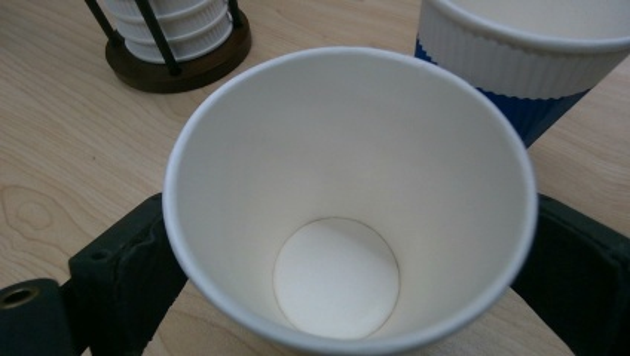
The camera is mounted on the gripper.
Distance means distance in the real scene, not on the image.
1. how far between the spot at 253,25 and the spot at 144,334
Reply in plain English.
A string stretched from the spot at 253,25 to the spot at 144,334 would measure 10.1 inches.
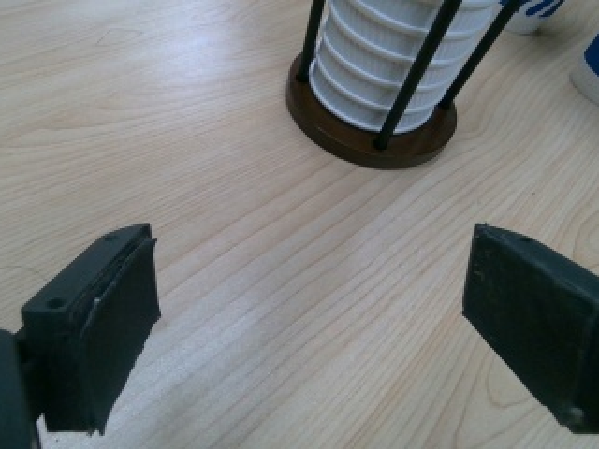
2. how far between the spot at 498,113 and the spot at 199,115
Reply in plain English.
A string stretched from the spot at 498,113 to the spot at 199,115 would measure 8.1 inches.
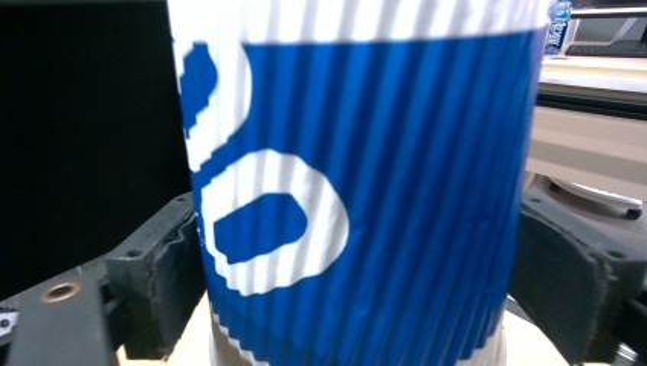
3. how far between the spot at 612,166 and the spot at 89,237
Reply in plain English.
A string stretched from the spot at 612,166 to the spot at 89,237 would measure 72.7 inches.
